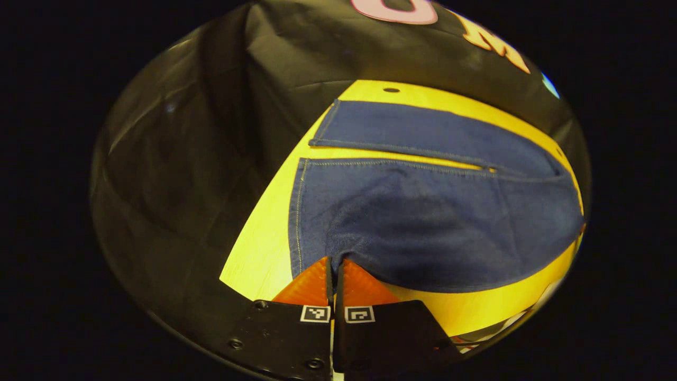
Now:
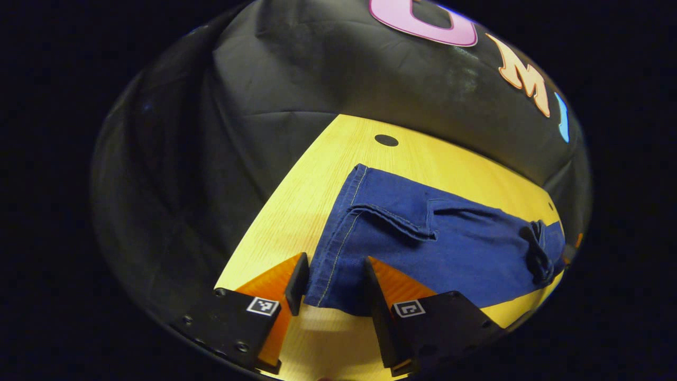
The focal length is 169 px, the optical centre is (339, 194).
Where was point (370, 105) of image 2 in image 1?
[378, 71]
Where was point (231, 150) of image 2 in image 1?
[279, 115]
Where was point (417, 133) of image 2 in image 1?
[417, 87]
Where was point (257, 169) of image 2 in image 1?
[300, 127]
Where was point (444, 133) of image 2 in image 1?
[437, 85]
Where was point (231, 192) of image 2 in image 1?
[281, 147]
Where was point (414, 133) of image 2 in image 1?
[414, 87]
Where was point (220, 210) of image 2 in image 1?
[273, 160]
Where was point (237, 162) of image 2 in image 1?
[284, 123]
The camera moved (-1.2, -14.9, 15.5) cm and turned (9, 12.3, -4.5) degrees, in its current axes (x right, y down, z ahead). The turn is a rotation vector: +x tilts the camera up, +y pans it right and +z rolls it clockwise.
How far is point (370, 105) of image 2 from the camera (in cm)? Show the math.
In image 1: (378, 71)
Lens distortion: too large to triangulate
Estimated depth ~ 39.4 cm
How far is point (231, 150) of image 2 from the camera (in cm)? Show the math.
In image 1: (279, 115)
Lens distortion: too large to triangulate
Estimated depth ~ 45.1 cm
